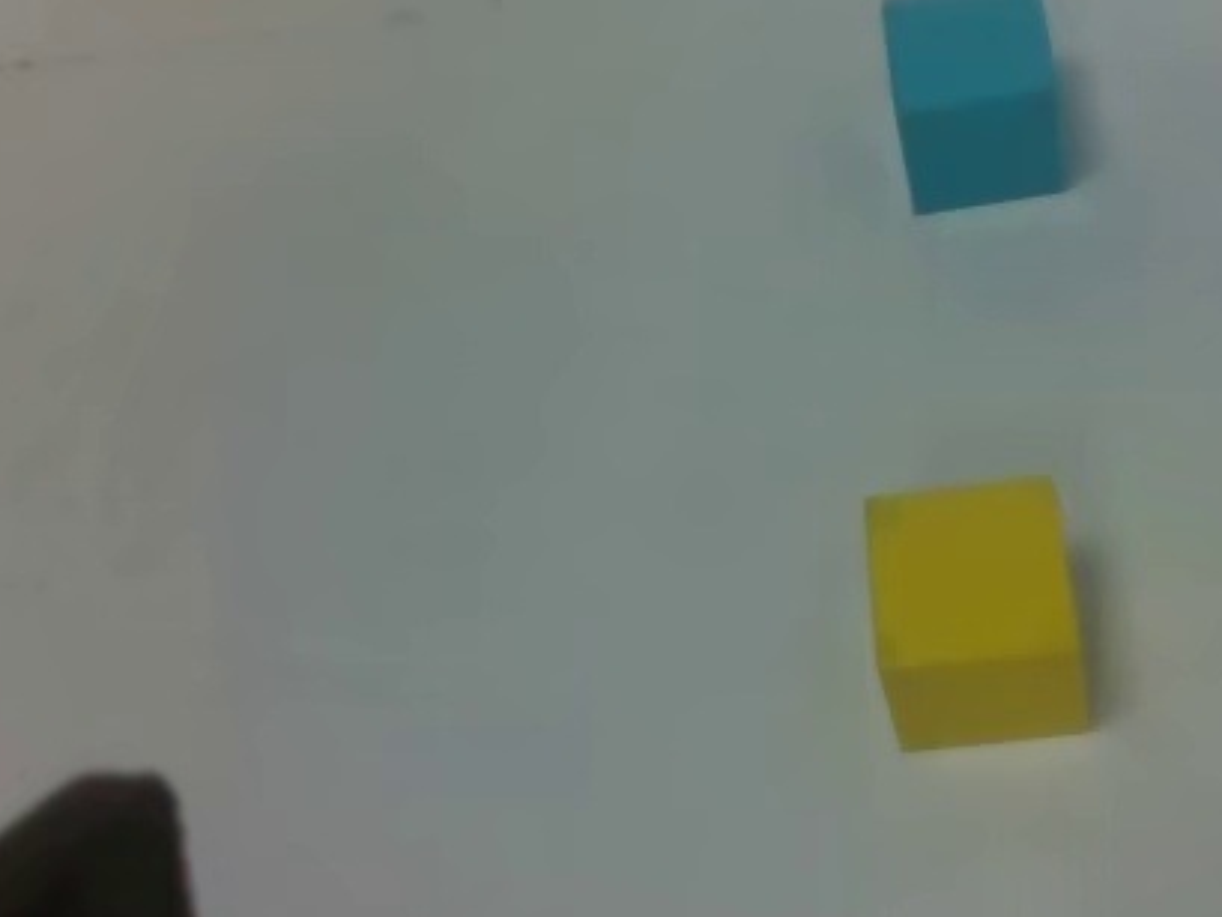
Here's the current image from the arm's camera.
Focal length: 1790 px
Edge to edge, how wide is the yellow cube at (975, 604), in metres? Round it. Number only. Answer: 0.04
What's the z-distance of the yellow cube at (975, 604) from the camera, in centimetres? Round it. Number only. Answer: 35
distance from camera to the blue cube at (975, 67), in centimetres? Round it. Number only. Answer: 43
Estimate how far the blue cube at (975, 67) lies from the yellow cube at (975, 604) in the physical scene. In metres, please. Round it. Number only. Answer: 0.14
